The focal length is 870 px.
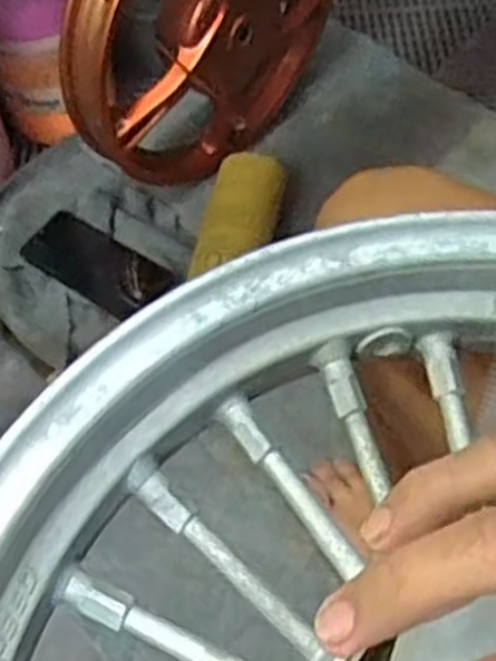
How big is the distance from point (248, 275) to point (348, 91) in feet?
2.664

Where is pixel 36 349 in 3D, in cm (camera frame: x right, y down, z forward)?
(-21.7, 1.9, 88.4)

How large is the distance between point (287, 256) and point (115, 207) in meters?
0.703

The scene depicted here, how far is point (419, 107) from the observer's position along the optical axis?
1072mm

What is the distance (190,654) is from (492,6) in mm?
1119

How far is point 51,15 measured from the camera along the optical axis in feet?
2.911

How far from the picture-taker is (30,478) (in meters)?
0.266

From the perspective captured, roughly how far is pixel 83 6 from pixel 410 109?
18.41 inches

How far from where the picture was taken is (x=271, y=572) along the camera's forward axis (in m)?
0.810

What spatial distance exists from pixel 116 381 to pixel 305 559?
56.1 cm

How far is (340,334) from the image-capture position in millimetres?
321

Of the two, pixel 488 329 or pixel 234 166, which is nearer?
pixel 488 329

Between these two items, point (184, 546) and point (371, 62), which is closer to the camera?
point (184, 546)

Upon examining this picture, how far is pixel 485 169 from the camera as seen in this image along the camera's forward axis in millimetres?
1027

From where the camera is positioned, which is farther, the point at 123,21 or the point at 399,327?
the point at 123,21

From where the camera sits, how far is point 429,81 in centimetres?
111.1

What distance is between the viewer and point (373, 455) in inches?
12.54

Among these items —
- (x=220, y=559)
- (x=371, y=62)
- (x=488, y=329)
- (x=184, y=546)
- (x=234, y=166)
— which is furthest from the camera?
(x=371, y=62)

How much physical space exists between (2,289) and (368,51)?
0.576 meters

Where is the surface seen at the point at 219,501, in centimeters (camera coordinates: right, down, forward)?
(-2.8, 16.1, 83.6)

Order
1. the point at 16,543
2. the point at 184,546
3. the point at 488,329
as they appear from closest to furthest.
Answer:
the point at 16,543, the point at 488,329, the point at 184,546

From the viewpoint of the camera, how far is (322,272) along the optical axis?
307 mm

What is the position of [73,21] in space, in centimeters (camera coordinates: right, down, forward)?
(-16.1, -28.3, 77.2)
